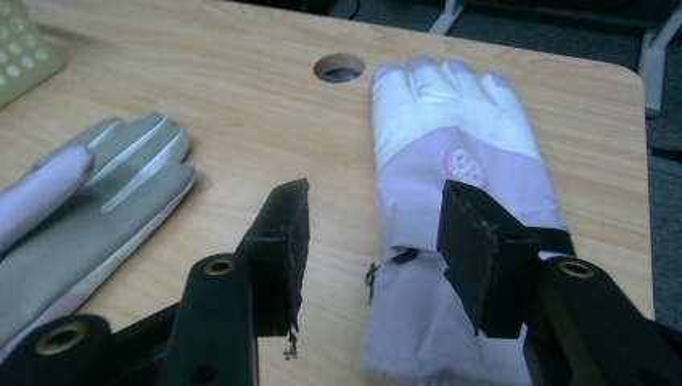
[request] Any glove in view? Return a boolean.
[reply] true
